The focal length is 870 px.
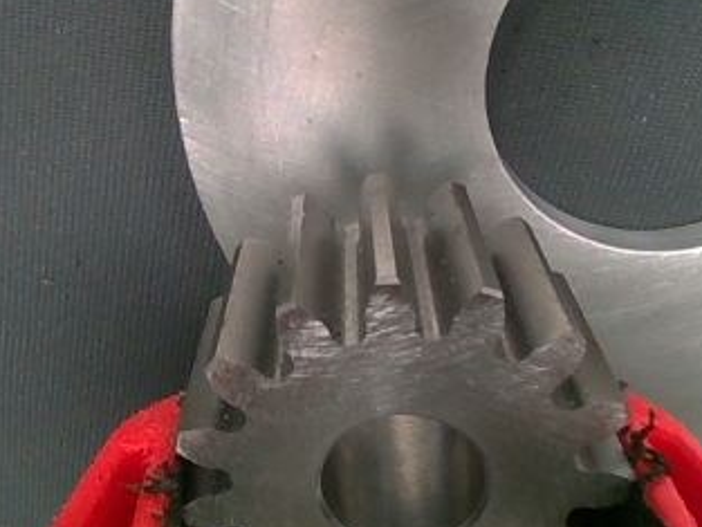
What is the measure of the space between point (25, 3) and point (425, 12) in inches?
2.28

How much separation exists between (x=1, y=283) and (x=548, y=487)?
10.1 cm

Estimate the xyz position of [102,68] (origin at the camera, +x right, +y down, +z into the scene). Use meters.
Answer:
(-0.037, -0.029, 0.125)

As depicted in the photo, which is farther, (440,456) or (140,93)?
(140,93)

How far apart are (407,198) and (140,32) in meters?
0.04

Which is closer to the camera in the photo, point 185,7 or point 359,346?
point 359,346

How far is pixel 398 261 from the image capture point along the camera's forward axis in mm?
77

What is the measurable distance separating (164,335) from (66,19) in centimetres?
5.4

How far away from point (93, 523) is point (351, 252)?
1.32 inches

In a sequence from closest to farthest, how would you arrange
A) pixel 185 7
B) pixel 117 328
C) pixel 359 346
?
pixel 359 346 < pixel 185 7 < pixel 117 328

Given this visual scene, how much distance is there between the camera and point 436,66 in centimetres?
11.4

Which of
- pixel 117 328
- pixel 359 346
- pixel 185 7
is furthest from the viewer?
pixel 117 328

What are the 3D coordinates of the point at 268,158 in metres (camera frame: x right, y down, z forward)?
(-0.012, -0.015, 0.121)

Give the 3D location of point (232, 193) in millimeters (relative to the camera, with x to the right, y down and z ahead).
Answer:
(-17, -10, 123)

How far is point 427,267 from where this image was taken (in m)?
0.08

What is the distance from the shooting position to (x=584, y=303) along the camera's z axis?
0.13 m

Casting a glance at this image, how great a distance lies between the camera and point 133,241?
138 millimetres

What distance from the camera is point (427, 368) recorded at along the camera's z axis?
7.5 centimetres

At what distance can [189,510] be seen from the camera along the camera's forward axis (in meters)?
0.08

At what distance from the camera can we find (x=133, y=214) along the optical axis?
135 mm

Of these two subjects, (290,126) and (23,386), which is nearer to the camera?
(290,126)

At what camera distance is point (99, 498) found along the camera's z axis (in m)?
0.07

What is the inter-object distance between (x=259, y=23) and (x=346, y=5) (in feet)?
0.04
